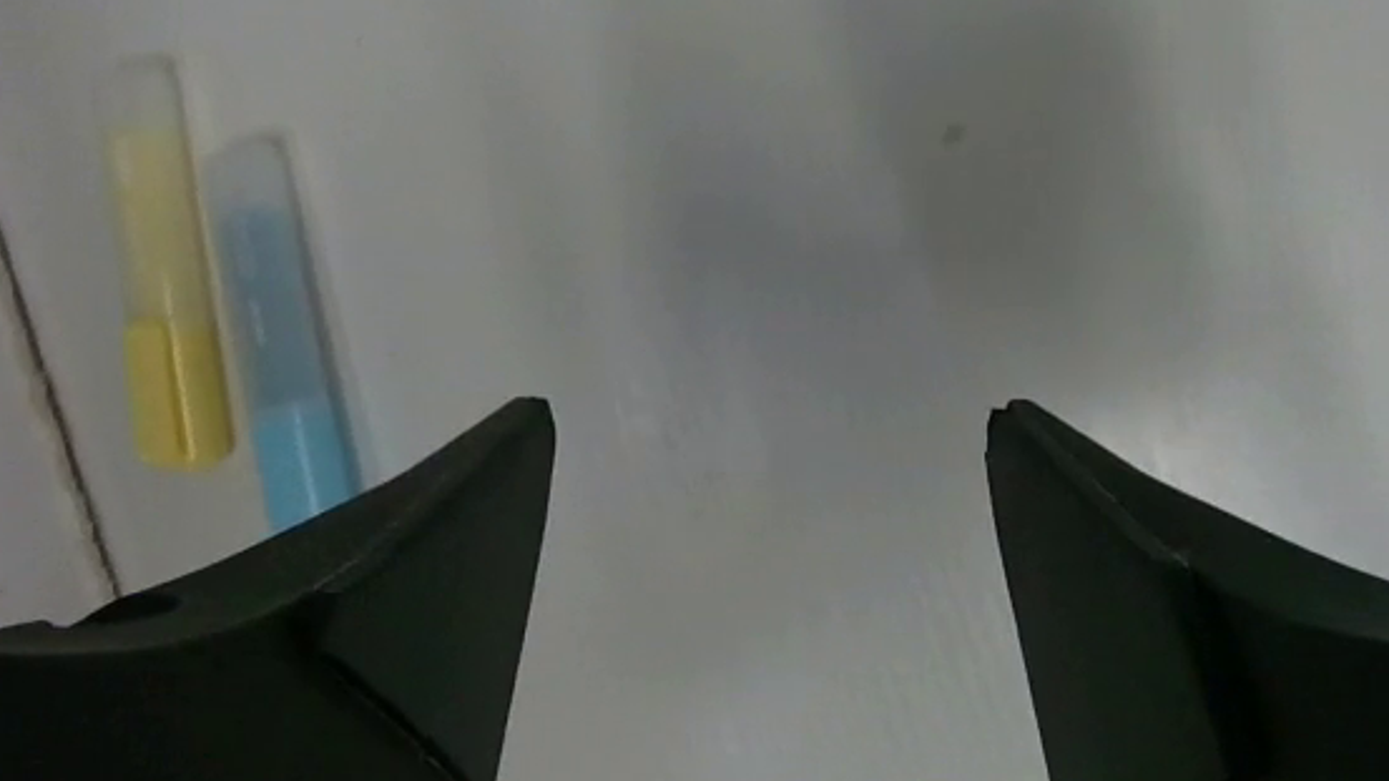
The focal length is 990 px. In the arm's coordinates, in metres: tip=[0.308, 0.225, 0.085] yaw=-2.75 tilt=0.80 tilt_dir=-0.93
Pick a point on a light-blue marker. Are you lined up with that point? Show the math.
Light-blue marker: pixel (267, 272)
Spot straight below the gripper: (866, 336)
Error right in the image ≈ -0.164 m
Error up in the image ≈ 0.015 m
Image right, in the arm's axes = (cos(yaw), sin(yaw)) = (cos(-2.75), sin(-2.75)) = (-0.924, -0.382)
Image up, in the arm's axes = (-sin(yaw), cos(yaw)) = (0.382, -0.924)
Move = error right × image right + error up × image up = -0.164 × (-0.924, -0.382) + 0.015 × (0.382, -0.924) = (0.157, 0.049) m
Target = tip + move = (0.308, 0.225) + (0.157, 0.049) = (0.465, 0.274) m
Distance to move = √(0.157² + 0.049²) = 0.164 m
Lined up (within 0.02 m)? 0.164 ≥ 0.02, so no
